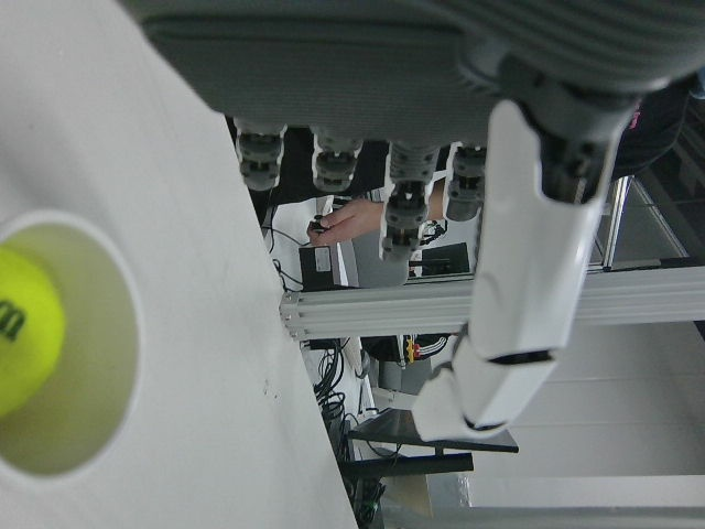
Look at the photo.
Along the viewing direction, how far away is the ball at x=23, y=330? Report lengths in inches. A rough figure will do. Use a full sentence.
The camera is separated from the ball at x=23, y=330 by 8 in.

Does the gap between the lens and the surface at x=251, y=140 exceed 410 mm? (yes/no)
No.

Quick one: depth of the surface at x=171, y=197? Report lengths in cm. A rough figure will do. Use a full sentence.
The surface at x=171, y=197 lies at roughly 43 cm from the camera.

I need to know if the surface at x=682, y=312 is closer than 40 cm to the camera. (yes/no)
No.

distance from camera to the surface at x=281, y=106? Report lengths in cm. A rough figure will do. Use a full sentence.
Relative to the camera, the surface at x=281, y=106 sits at a depth of 9 cm.

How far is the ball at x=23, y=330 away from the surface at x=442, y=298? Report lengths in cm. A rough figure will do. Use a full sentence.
The 3D distance between the ball at x=23, y=330 and the surface at x=442, y=298 comes to 49 cm.

